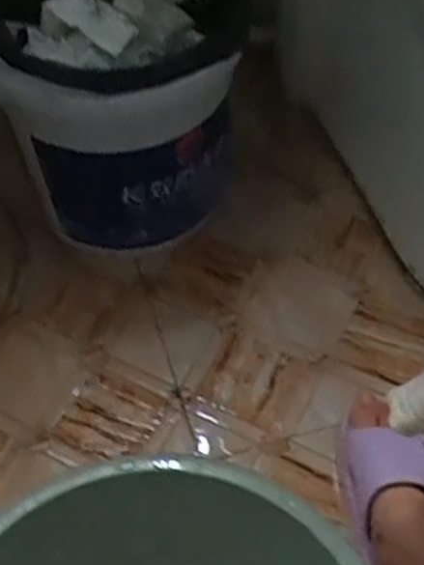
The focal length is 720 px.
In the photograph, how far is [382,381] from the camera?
736 mm

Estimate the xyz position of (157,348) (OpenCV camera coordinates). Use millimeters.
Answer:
(-57, 70, 761)

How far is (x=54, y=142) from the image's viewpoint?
0.687 meters

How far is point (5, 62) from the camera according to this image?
63.3 cm

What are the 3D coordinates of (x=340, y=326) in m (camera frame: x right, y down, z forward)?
(0.137, 0.048, 0.770)

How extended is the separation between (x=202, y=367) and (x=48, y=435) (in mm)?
169

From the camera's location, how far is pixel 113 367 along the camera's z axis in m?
0.747

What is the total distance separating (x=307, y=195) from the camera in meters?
0.877

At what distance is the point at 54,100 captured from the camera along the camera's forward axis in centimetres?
64.3

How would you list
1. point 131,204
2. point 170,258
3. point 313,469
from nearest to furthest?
point 313,469
point 131,204
point 170,258

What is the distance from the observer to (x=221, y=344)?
762 millimetres

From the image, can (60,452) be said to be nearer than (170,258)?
Yes

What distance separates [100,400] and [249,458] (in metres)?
0.161

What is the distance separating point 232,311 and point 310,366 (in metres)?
0.105

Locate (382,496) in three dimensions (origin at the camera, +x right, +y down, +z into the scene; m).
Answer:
(0.143, 0.180, 0.594)

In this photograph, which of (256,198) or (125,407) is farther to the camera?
(256,198)

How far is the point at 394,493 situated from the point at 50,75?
1.475ft

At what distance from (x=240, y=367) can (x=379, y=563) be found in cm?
24.8

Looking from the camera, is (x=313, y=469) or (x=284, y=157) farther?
(x=284, y=157)

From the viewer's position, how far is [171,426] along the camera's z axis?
71.5 centimetres

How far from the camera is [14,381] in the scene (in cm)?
73.4

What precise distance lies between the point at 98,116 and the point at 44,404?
11.22 inches

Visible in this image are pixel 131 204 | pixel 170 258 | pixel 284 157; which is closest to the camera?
pixel 131 204
